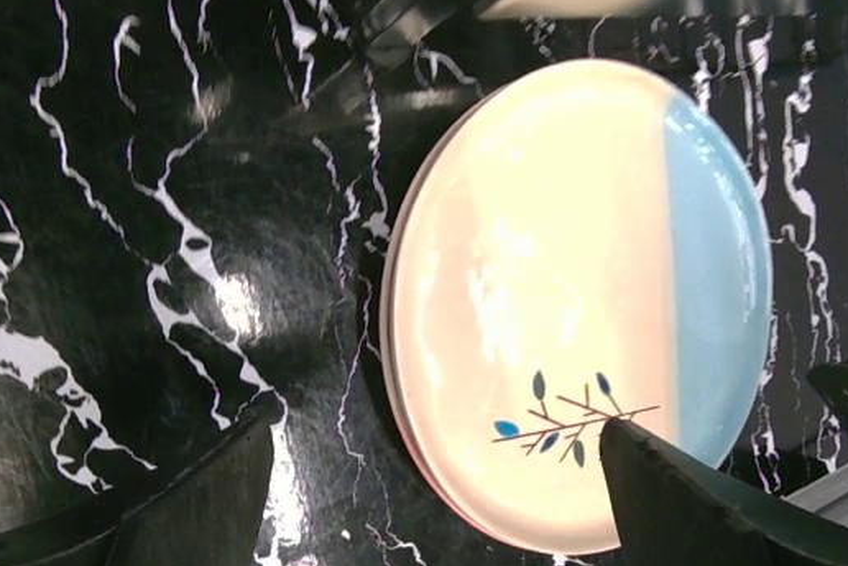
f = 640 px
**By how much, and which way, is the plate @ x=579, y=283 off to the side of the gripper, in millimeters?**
right: 56

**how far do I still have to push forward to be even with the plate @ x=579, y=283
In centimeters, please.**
11.9

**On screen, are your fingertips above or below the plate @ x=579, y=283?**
below

